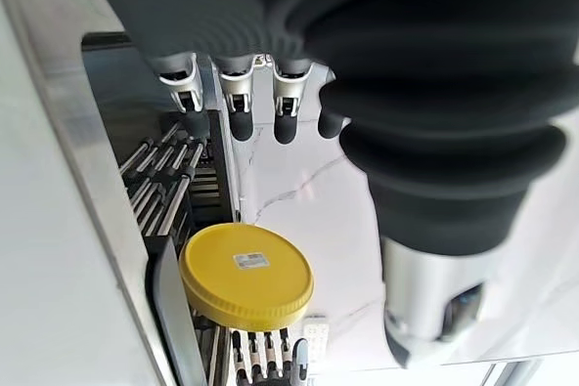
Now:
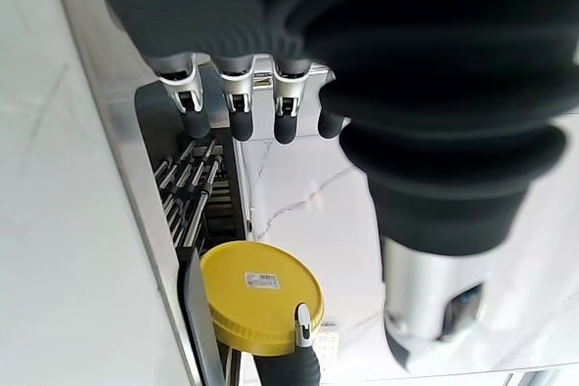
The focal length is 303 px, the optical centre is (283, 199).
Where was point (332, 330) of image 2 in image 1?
[322, 322]
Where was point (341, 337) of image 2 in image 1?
[331, 329]
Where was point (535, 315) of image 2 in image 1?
[522, 306]
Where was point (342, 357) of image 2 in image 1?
[331, 348]
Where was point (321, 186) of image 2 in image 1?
[313, 175]
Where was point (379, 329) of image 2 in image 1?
[369, 320]
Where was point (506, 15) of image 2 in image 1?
on the gripper
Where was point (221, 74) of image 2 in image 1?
on the gripper
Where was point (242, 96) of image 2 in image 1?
on the gripper
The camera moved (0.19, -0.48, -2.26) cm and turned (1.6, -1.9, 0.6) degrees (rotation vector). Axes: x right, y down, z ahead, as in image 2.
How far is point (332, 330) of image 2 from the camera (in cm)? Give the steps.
Same point in image 1: (322, 322)
Lens distortion: small
With the camera's turn undone = (322, 322) rotated by (-1.6, 1.9, -0.6) degrees = (334, 332)
Parallax in x = 334 − 332 = 2 px, too small to triangulate
Depth ≈ 91.5 cm
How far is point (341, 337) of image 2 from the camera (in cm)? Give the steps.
Same point in image 1: (331, 329)
Lens distortion: small
With the camera's turn undone = (331, 329) rotated by (-1.6, 1.9, -0.6) degrees = (343, 339)
Parallax in x = 343 − 341 = 2 px, too small to triangulate
Depth ≈ 96.9 cm
